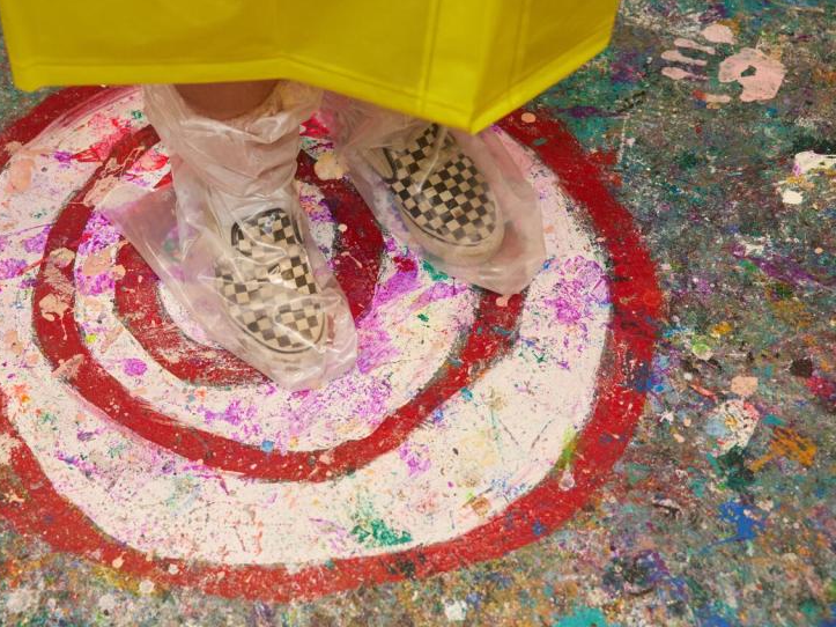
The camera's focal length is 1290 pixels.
the checkered slip-on shoe near 272,286 grip opening (meters) = 0.09
